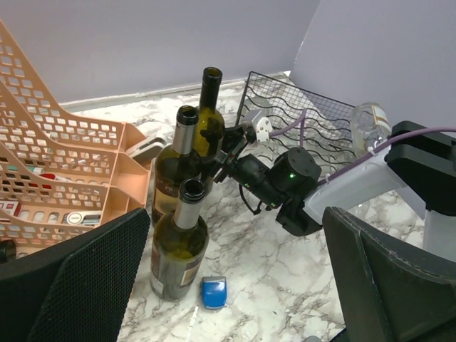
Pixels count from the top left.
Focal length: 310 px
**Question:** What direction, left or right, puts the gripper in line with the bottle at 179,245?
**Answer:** left

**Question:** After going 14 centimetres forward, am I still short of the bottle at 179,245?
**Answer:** no

